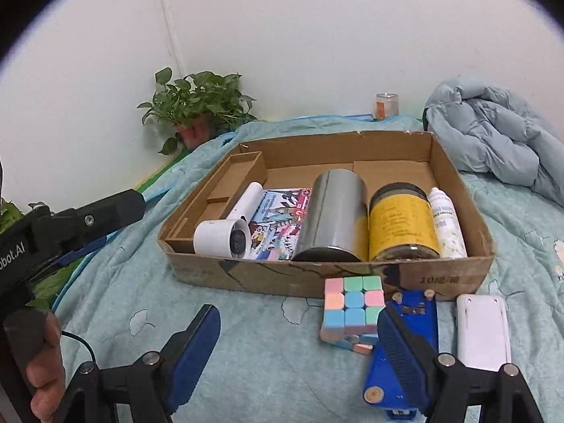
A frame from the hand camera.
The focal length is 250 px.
Who's farther from the camera here, the yellow-labelled jar at pixel (403, 223) or the blue stapler at pixel (425, 327)?
=> yellow-labelled jar
Who's farther from the camera here, the potted plant at pixel (200, 111) or the white hair dryer at pixel (224, 240)?
=> potted plant
Who's farther from the camera here, the pastel puzzle cube at pixel (353, 312) or the white bottle at pixel (449, 223)?
=> white bottle
Who's farther from the camera here, the candle jar at pixel (387, 107) or the shallow cardboard box at pixel (401, 280)?
=> candle jar
Who's farther from the camera here, the steel cylinder at pixel (332, 215) or the picture book at pixel (280, 223)?
=> picture book
Length of the straight line joining the white hair dryer at pixel (224, 240) and the potted plant at pixel (200, 111) (meters)?
=> 0.749
Not the length, the width: how wide is the steel cylinder at pixel (332, 215) (meters)?
=> 0.081
what depth is the white remote at pixel (483, 332) at
Use meters.
=> 0.208
